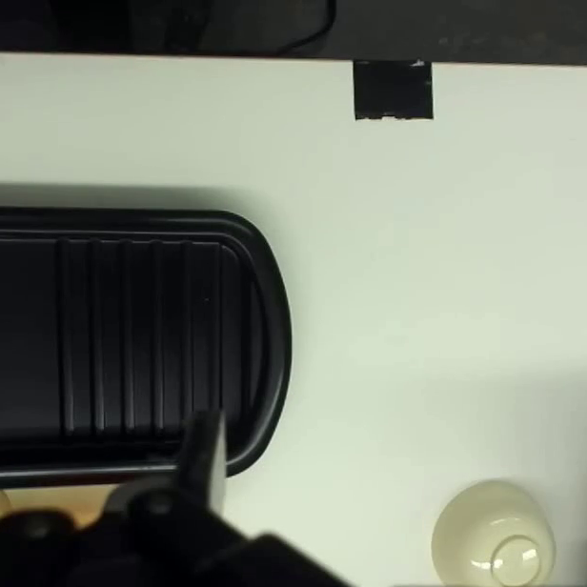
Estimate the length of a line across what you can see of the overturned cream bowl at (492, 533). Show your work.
Actual size ≈ 7.6 cm
Opposite edges: (432, 535), (553, 535)
Apparent size = 553 - 432 = 121 px
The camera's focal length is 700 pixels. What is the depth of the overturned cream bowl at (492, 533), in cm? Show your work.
Depth = focal length * actual size / apparent size = 700 * 7.6 / 121 = 44.0 cm
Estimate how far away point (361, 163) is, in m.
0.424
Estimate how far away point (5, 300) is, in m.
0.395
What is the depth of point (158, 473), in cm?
40.4
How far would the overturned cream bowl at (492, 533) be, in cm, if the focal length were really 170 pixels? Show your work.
Depth = focal length * actual size / apparent size = 170 * 7.6 / 121 = 10.7 cm
